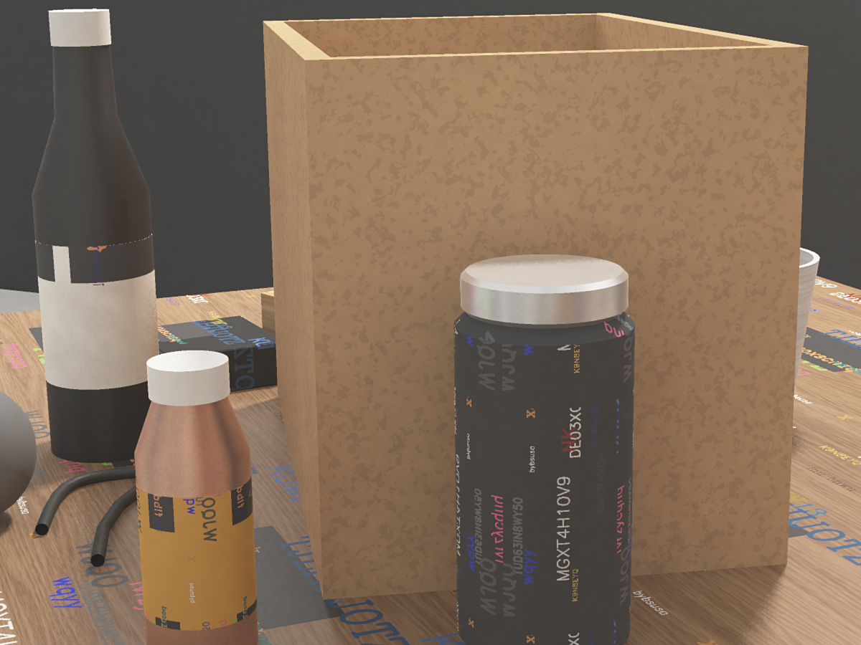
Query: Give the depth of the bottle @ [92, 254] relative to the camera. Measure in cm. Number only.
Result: 79.8
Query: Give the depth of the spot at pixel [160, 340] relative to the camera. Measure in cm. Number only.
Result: 96.6
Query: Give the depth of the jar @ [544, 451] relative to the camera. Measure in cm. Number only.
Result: 55.5
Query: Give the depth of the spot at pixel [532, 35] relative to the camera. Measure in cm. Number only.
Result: 90.0
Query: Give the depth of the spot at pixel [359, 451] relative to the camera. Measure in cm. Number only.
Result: 63.7
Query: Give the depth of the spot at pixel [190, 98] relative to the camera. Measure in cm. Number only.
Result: 466.0
